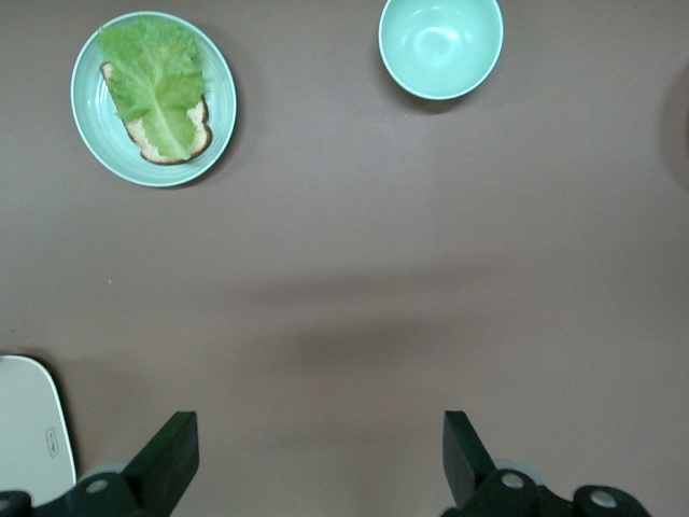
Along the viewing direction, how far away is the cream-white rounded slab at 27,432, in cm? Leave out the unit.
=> 59.1
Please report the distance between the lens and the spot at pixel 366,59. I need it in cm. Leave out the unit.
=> 50.6
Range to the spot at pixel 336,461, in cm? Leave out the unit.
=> 59.5
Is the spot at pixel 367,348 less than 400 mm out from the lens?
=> no
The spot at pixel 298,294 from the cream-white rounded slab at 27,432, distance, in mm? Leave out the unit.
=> 441
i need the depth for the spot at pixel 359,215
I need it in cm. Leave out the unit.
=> 53.7
